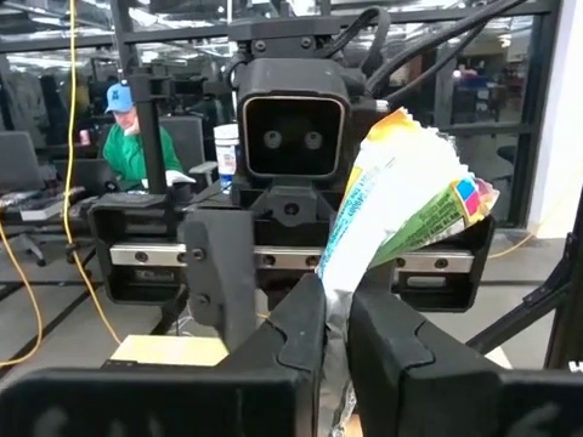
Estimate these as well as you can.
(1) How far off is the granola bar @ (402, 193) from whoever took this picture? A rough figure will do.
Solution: 10 centimetres
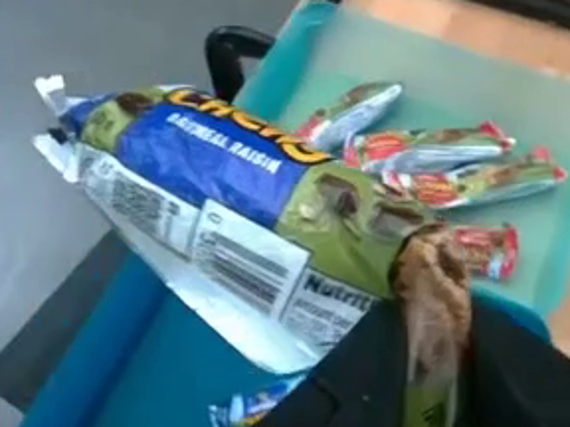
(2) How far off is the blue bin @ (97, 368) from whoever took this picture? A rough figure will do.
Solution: 41 centimetres
